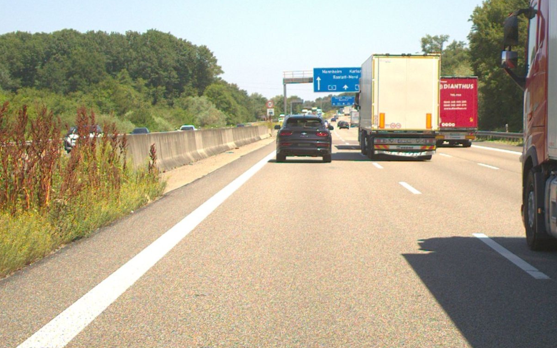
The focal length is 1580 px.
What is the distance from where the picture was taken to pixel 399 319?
1187 centimetres

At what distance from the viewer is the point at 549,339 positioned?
1080 cm

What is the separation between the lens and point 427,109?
57.9 meters

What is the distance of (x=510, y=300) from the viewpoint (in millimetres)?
13065

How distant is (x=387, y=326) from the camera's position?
11.5 m

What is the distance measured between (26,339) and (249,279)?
4236mm

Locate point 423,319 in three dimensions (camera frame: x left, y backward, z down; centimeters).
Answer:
(-109, -1186, 109)

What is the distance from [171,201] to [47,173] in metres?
6.56

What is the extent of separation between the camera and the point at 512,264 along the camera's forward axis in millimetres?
16191

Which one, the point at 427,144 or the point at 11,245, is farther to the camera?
the point at 427,144

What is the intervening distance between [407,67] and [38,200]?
4023 cm

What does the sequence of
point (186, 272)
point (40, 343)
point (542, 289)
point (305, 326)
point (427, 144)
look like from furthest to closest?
point (427, 144)
point (186, 272)
point (542, 289)
point (305, 326)
point (40, 343)

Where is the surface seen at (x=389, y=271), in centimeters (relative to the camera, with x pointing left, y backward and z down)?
(-110, -1556, 95)

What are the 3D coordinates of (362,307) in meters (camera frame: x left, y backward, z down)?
(-0.67, -12.61, 1.06)

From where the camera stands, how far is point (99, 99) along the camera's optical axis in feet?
96.3

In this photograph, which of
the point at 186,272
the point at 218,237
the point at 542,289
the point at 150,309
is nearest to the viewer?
the point at 150,309

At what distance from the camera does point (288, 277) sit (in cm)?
1496

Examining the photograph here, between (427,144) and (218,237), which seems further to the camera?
(427,144)

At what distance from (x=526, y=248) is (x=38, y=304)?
7.49 m

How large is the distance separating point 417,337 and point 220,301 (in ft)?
8.02

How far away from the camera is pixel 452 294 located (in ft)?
44.4

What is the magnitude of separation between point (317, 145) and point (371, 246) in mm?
35753

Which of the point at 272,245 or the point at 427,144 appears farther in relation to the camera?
the point at 427,144
